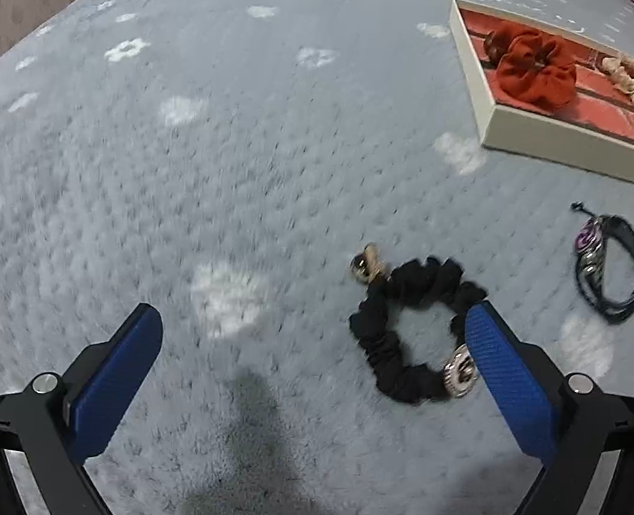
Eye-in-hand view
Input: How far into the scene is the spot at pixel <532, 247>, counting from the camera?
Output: About 19.0 cm.
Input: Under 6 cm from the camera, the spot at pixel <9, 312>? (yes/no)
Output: No.
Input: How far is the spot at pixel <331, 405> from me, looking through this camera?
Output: About 14.5 cm.
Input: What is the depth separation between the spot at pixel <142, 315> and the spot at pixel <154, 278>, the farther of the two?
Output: About 6.7 cm.
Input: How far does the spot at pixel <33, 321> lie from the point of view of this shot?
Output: About 15.0 cm.
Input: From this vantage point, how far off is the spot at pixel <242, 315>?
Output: About 16.4 cm.
